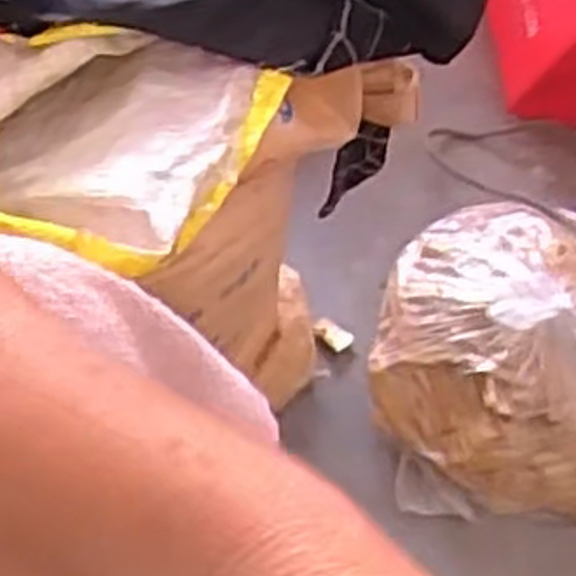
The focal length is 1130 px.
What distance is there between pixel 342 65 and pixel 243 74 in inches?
2.47

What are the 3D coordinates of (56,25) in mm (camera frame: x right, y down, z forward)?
(-107, -122, 511)

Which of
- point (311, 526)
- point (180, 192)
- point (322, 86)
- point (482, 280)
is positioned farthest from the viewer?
point (482, 280)

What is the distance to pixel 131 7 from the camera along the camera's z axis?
1.721 feet

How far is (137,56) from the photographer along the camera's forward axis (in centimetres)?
55.1

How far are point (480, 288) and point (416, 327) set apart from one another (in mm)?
57

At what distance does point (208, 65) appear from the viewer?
552mm

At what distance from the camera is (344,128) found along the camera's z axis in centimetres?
61.9

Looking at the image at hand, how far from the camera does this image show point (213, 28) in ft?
1.802

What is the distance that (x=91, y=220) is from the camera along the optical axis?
0.491 m

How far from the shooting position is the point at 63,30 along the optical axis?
512mm

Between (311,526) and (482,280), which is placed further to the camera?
(482,280)

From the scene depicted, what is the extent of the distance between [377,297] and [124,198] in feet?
1.546

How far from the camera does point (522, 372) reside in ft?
2.693

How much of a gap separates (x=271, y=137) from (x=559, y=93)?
1.667ft

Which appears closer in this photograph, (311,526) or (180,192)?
(311,526)

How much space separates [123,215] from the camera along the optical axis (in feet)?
1.598

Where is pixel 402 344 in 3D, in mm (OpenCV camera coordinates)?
(81, 39, 846)

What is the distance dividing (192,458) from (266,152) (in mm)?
368

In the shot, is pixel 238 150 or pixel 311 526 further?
pixel 238 150

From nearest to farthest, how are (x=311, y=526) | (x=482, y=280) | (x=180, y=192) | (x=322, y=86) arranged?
(x=311, y=526) → (x=180, y=192) → (x=322, y=86) → (x=482, y=280)

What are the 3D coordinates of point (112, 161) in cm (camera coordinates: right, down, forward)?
(-8.0, -5.7, 51.0)

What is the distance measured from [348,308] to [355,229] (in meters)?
0.075
